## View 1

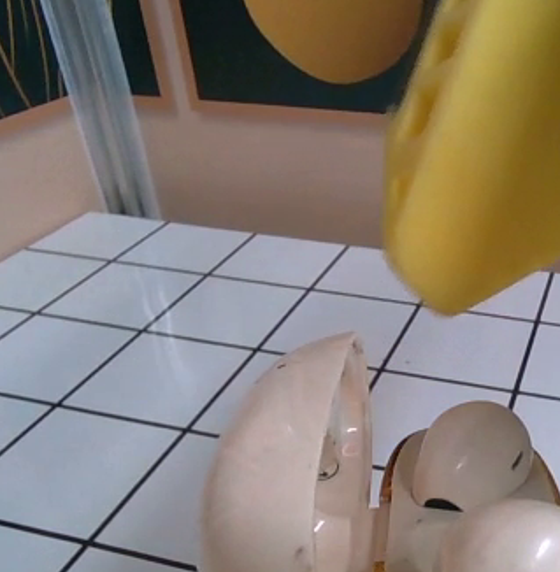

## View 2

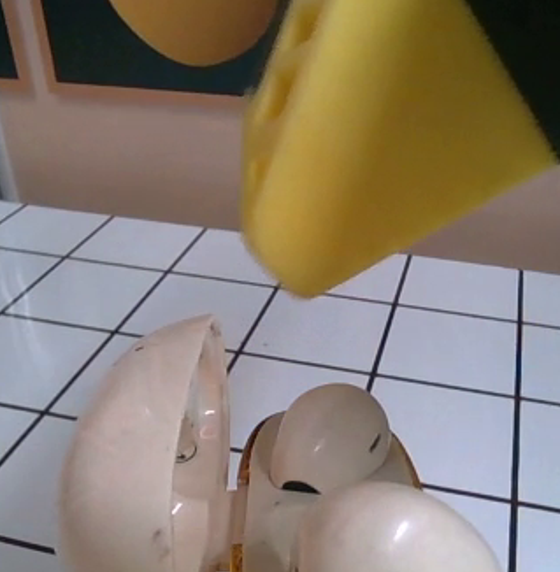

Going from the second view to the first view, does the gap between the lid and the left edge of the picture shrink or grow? grow
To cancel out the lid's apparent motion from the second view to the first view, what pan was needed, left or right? right
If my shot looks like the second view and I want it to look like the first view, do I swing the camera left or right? left
